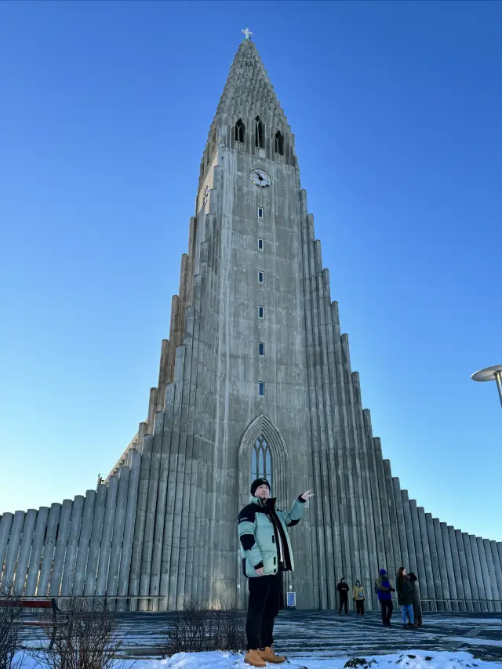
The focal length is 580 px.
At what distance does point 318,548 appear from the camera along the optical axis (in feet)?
104

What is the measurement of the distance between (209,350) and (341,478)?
1062 centimetres

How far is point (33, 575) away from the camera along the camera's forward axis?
26.1 meters

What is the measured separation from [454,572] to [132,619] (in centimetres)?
2087

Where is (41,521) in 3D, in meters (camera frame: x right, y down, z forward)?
(-9.82, 8.77, 26.94)

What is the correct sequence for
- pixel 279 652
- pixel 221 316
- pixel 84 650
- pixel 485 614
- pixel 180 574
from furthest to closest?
pixel 221 316
pixel 180 574
pixel 485 614
pixel 279 652
pixel 84 650

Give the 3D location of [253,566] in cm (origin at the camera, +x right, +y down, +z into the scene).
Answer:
(3, 289, 716)

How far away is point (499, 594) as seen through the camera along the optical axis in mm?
32688

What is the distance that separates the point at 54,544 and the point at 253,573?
22.6 meters

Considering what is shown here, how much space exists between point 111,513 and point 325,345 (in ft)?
53.7

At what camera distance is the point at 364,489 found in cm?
3306

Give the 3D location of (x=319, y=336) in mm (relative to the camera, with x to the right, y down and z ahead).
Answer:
(4404, 101, 36938)

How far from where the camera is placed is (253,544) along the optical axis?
23.9 ft

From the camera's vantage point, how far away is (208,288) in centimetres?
3541

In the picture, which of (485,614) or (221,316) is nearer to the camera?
(485,614)

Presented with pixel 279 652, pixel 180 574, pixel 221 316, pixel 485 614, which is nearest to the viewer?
pixel 279 652

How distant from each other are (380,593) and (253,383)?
61.2 feet

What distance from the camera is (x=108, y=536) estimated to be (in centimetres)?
2761

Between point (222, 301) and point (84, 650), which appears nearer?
point (84, 650)

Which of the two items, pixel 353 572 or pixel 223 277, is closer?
pixel 353 572

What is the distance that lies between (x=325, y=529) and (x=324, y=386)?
8391mm

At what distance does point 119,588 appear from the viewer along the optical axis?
26922 mm

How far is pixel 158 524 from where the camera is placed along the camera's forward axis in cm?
2853
